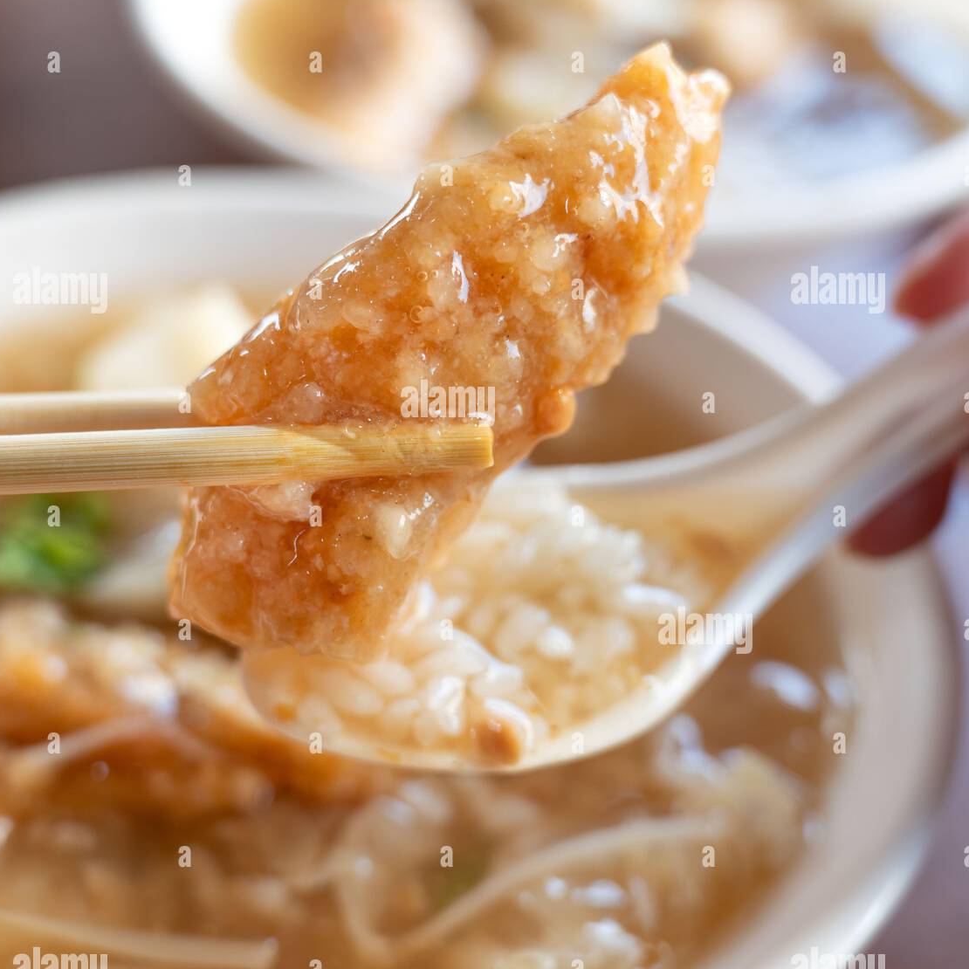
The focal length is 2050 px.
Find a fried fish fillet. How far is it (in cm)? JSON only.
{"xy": [443, 345], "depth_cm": 19.2}
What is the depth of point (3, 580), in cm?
26.2
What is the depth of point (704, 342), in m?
0.278
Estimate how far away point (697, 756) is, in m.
0.252
